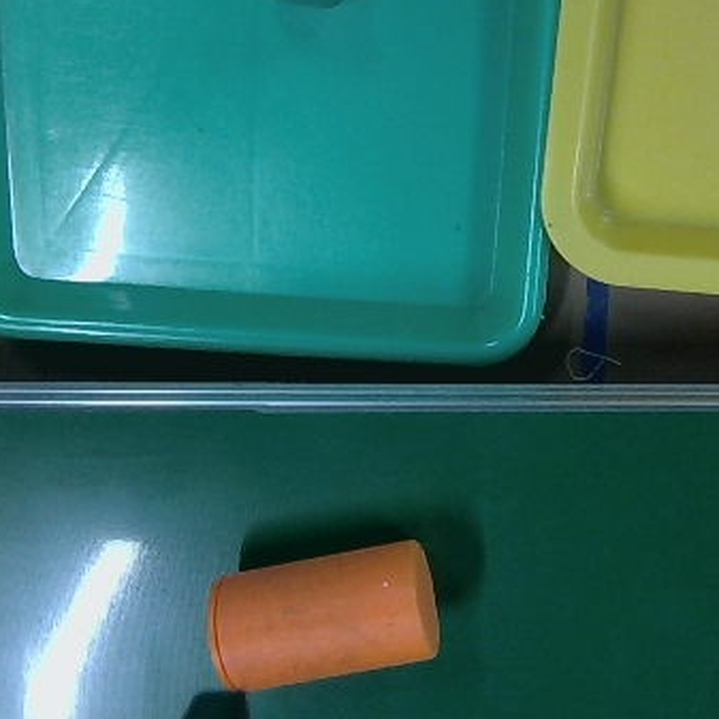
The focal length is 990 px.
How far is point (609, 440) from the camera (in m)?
0.38
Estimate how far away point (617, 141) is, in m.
0.42
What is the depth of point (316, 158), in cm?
42.1
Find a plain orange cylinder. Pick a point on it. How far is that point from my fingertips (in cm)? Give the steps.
Where the fingertips would meet: at (545, 710), depth ≈ 16.0 cm
Plain orange cylinder: at (355, 611), depth ≈ 37.0 cm
Ahead = object depth - fingertip depth = 37.0 - 16.0 = 21.0 cm
Right of the fingertips ≈ -5.5 cm
Down from the fingertips ≈ 3.8 cm
Total distance = √(ahead² + right² + down²) = √(21.0² + (-5.5)² + 3.8²) = 22.0 cm
